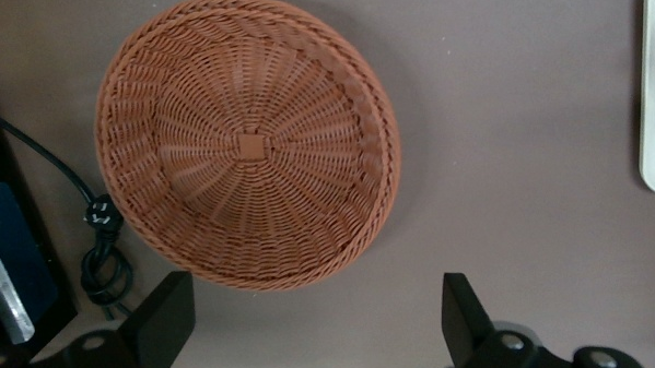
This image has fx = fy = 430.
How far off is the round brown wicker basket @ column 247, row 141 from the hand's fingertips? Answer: roughly 29 cm
